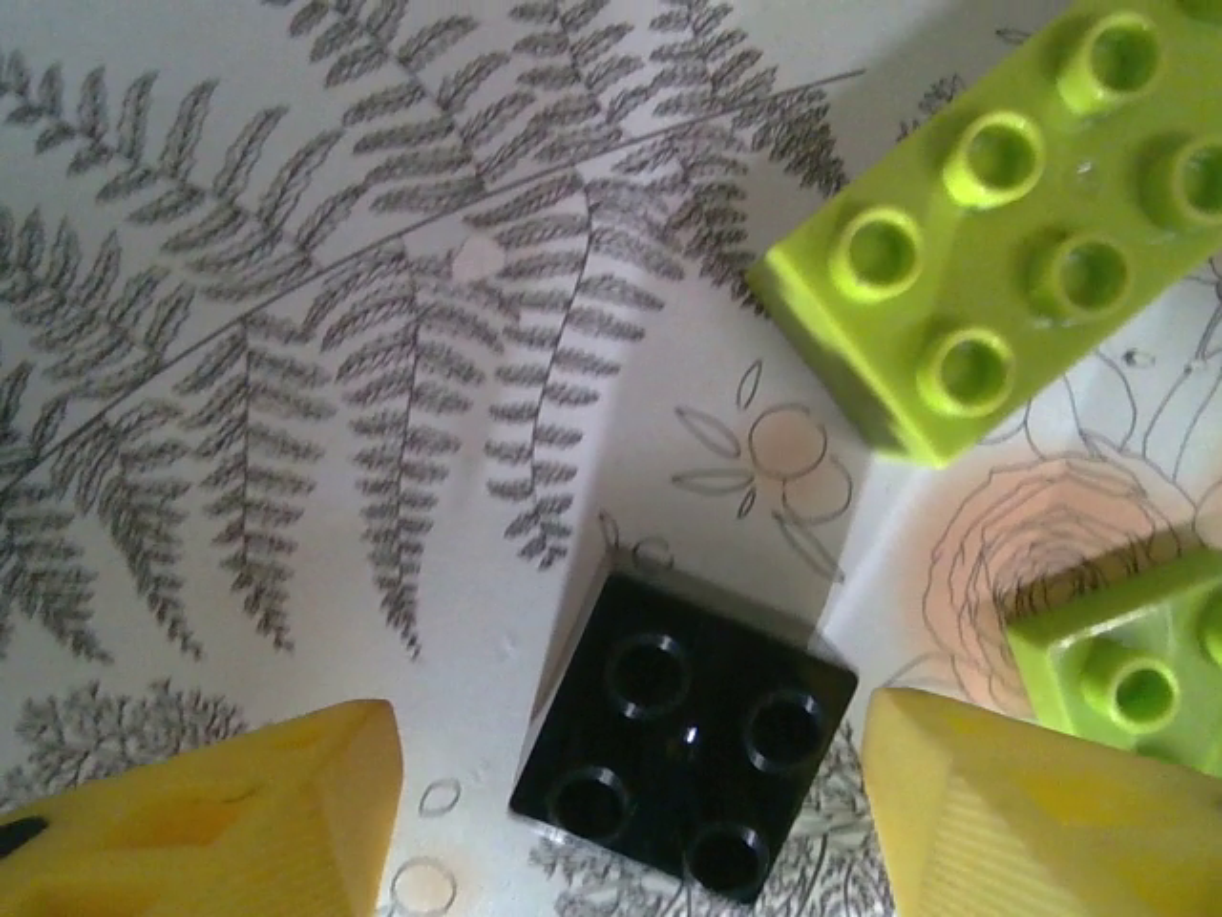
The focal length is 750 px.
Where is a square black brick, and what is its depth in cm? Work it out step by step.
Position in the image: (690, 726)
Endpoints: (564, 678), (809, 785)
Apparent span = sqrt((809 - 564)^2 + (785 - 678)^2) = 267 px
Actual span ≈ 3.0 cm
Distance = focal length * actual span / apparent span = 750 * 3.0 / 267 = 8.4 cm
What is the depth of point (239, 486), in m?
0.10
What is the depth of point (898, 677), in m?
0.10
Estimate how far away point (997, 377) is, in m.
0.08
